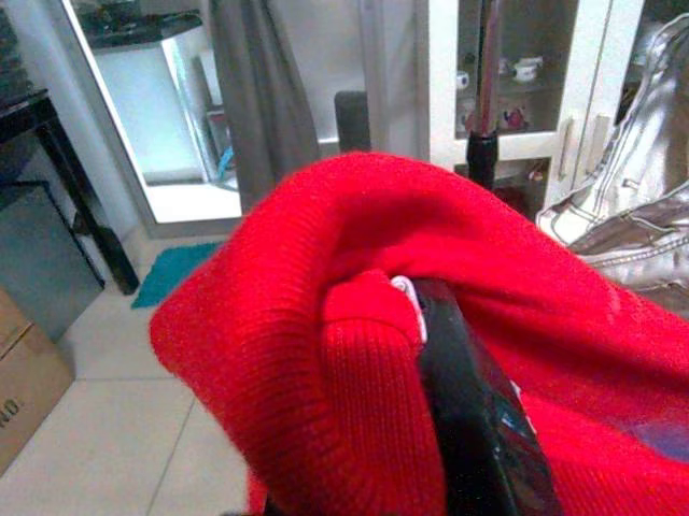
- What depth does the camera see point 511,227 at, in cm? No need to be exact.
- 9 centimetres
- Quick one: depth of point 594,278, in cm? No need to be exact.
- 9 centimetres
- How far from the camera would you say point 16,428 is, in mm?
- 944 millimetres
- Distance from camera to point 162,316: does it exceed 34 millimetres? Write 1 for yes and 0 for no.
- 1
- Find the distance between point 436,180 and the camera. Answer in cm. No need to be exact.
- 8 centimetres
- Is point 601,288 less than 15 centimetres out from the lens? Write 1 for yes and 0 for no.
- 1
